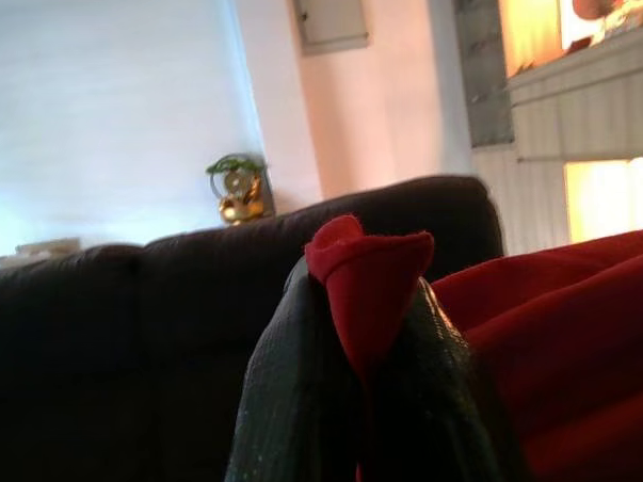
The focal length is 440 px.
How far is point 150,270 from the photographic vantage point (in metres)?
0.77

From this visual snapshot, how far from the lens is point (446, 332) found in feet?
0.20

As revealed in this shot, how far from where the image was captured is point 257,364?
0.06 meters

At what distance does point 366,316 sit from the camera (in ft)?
0.20

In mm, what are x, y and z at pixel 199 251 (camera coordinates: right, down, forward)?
(-217, 18, 774)

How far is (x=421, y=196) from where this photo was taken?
0.80 m

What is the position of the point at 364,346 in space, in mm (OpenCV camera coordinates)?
(6, 15, 60)

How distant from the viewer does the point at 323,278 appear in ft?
0.22

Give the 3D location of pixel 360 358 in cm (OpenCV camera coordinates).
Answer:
(0.5, 1.6, 6.0)

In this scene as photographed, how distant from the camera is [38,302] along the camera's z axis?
29.67 inches

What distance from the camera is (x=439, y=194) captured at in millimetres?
809

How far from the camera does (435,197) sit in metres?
0.81
